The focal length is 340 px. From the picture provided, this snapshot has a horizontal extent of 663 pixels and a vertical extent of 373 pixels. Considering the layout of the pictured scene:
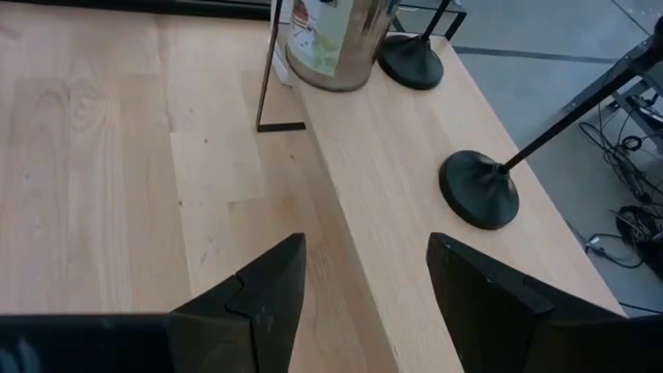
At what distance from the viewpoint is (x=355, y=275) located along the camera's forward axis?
0.213 meters

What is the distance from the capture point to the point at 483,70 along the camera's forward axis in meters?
2.282

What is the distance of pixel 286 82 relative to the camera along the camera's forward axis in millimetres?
462

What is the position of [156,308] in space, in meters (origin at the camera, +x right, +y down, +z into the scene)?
(-0.154, 0.103, 0.290)

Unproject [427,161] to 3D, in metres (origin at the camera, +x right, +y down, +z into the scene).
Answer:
(0.076, -0.023, 0.270)

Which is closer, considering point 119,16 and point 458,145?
point 458,145

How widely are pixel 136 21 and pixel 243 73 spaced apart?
15.8cm

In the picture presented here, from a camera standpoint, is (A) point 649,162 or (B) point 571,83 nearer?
(A) point 649,162

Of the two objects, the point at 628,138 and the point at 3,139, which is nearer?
the point at 3,139

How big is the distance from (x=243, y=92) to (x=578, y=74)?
3.190 metres

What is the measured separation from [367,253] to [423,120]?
0.141 meters

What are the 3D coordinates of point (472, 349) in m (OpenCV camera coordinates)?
(0.033, 0.038, 0.079)

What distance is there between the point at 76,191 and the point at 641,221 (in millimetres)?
2555

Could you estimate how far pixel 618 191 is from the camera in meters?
2.035

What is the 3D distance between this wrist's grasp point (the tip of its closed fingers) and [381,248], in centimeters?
11.2

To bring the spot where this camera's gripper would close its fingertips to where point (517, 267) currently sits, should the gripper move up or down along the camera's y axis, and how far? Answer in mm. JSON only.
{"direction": "down", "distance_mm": 38}

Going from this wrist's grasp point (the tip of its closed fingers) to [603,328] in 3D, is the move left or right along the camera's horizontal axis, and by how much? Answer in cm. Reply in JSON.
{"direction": "right", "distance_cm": 2.6}

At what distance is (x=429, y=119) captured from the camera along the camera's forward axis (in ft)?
0.973

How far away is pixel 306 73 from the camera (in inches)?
10.70

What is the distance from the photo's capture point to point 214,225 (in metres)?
0.342

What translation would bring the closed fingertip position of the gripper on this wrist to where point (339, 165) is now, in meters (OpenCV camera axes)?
(-0.006, -0.036, 0.131)

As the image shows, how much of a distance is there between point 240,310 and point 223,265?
0.285 m

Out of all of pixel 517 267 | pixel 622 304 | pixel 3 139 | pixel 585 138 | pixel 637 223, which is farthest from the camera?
pixel 585 138

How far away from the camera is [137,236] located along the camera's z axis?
1.030ft

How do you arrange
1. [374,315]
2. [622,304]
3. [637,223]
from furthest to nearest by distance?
1. [637,223]
2. [622,304]
3. [374,315]

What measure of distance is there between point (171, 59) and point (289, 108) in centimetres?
16.4

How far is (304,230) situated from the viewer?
0.369m
